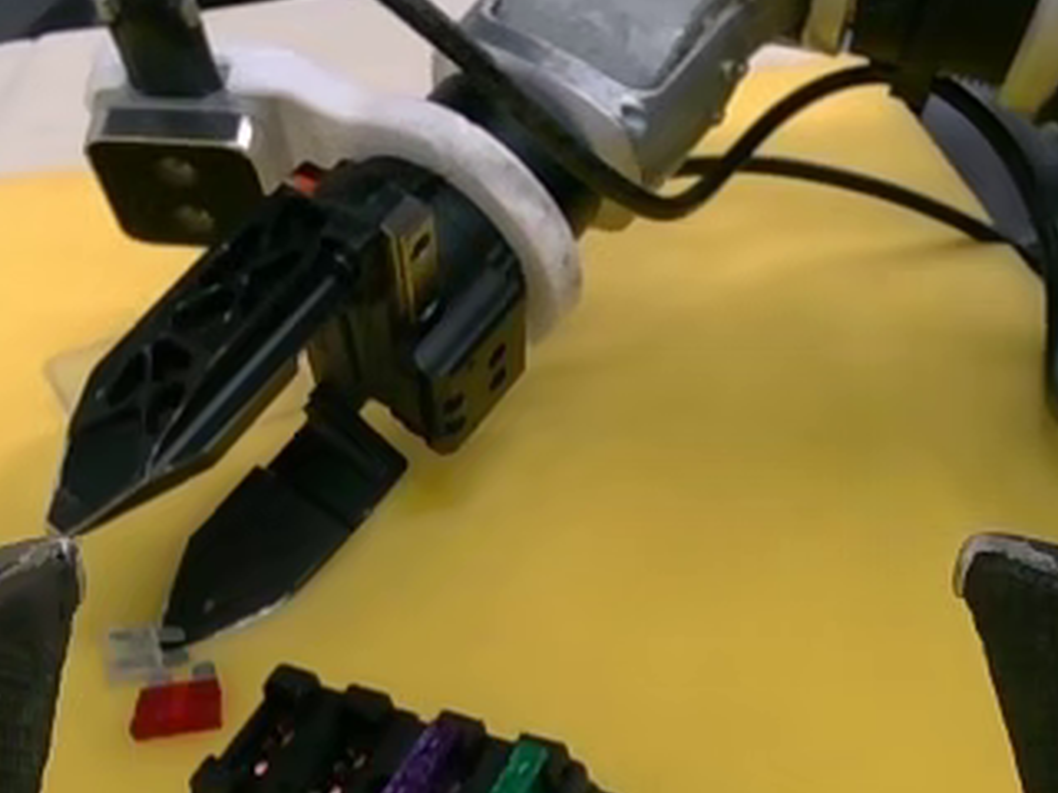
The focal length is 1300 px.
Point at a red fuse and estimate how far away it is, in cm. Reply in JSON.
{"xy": [183, 705], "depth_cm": 26.3}
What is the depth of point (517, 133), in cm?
28.2
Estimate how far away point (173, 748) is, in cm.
26.1
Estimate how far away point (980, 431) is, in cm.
29.3
